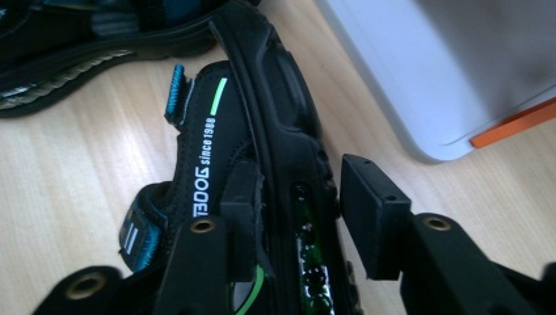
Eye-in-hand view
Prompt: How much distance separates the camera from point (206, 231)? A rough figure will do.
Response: 7 centimeters

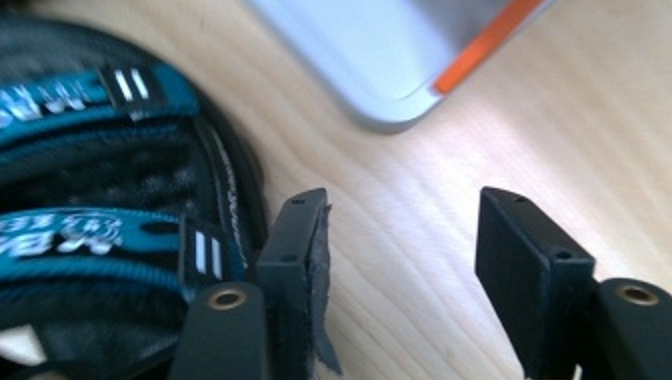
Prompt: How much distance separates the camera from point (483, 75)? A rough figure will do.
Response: 20 centimeters

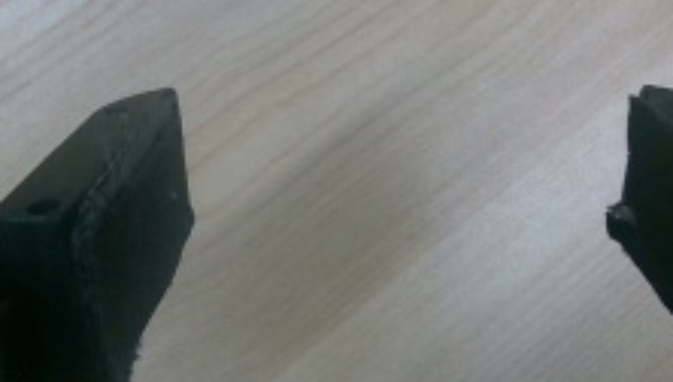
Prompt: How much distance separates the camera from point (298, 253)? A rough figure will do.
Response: 17 centimeters

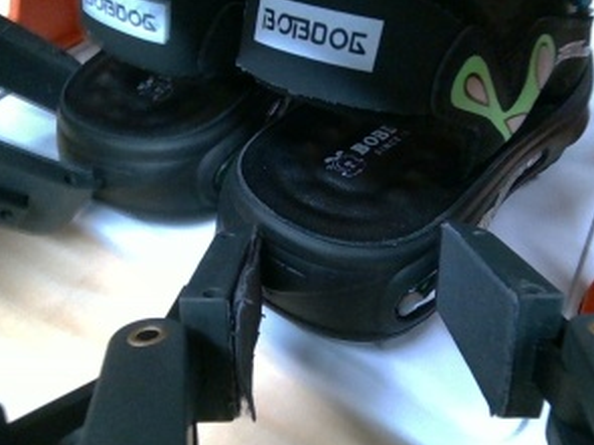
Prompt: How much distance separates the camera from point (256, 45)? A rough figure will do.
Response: 10 centimeters

